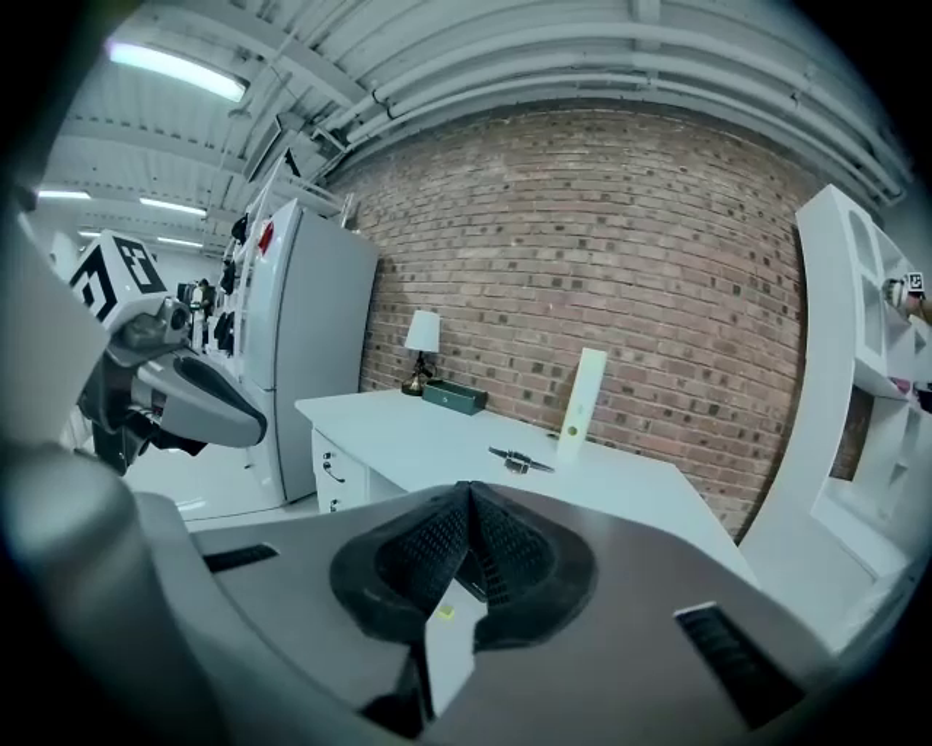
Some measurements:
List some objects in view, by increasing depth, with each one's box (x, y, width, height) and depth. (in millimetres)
- black wristwatch: [488, 447, 67, 27]; 513 mm
- green box: [422, 380, 66, 35]; 836 mm
- white refrigerator: [242, 201, 137, 302]; 866 mm
- table lamp: [402, 310, 38, 86]; 942 mm

